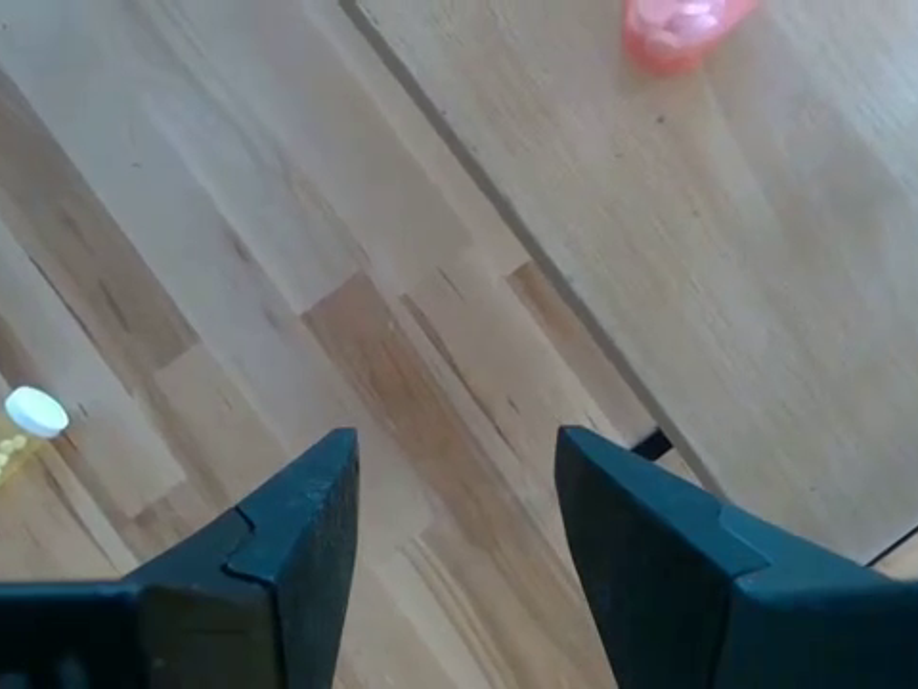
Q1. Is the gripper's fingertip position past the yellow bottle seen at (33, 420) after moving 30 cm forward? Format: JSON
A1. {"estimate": true}

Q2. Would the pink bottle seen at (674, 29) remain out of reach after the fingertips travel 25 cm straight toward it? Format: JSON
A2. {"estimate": false}

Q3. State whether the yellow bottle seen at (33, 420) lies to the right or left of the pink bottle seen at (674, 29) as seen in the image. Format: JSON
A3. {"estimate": "left"}

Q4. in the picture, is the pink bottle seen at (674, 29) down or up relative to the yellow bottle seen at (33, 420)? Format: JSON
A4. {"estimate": "up"}

